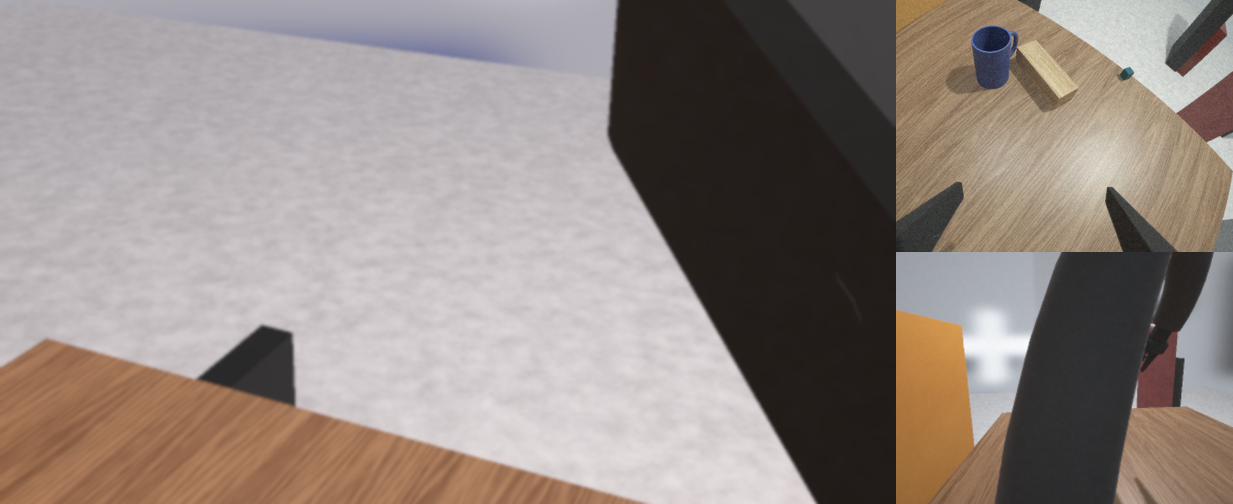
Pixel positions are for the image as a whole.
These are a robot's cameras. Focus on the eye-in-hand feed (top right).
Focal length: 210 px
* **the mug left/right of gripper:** Left
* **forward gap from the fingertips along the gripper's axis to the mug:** 25.5 centimetres
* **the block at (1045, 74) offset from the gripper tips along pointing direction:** 31.3 centimetres
